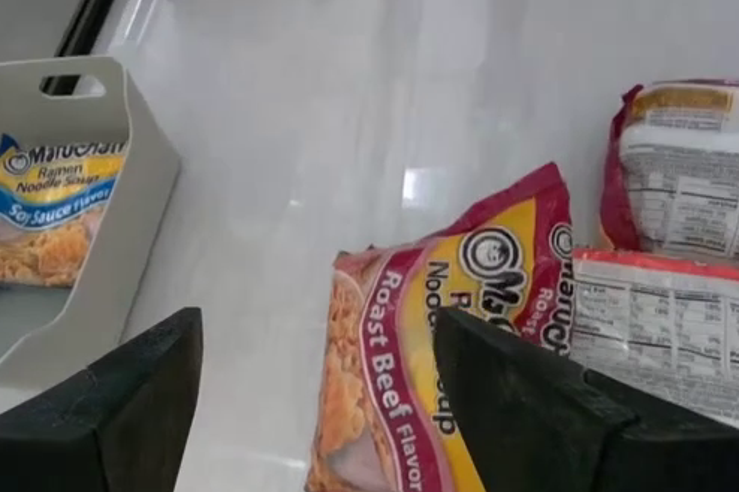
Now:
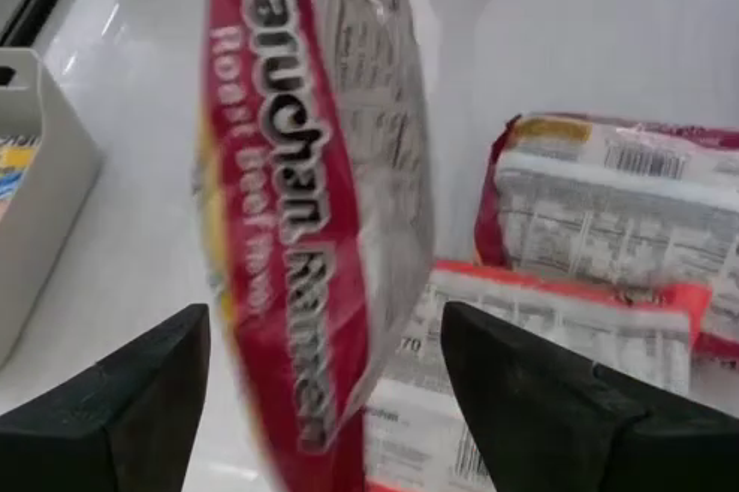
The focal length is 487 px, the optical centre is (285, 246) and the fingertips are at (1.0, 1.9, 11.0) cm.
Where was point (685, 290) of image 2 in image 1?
out of view
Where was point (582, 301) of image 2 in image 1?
out of view
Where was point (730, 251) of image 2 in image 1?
out of view
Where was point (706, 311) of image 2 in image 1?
out of view
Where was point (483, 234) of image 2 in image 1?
[612, 216]
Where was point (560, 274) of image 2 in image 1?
[715, 255]
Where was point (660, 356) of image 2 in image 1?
out of view
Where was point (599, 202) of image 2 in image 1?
out of view
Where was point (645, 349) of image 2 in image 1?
out of view
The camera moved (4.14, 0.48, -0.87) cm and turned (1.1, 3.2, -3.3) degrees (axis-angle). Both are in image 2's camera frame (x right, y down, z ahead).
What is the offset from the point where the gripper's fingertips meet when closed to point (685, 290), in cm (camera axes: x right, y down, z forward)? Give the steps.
Match in image 1: out of view, so can't triangulate
Depth: about 19.2 cm
Right of the camera: about 16.1 cm
Down from the camera: about 1.8 cm
Offset = (right, down, depth) - fingertips = (16.1, 1.8, 19.2) - (1.0, 1.9, 11.0) = (15.1, -0.1, 8.2) cm
Would the fingertips close on that exact spot? no
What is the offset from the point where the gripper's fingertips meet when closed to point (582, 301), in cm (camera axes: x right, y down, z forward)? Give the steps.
Match in image 1: out of view, so can't triangulate
Depth: about 19.7 cm
Right of the camera: about 12.2 cm
Down from the camera: about 2.2 cm
Offset = (right, down, depth) - fingertips = (12.2, 2.2, 19.7) - (1.0, 1.9, 11.0) = (11.2, 0.3, 8.7) cm
Would the fingertips close on that exact spot? no
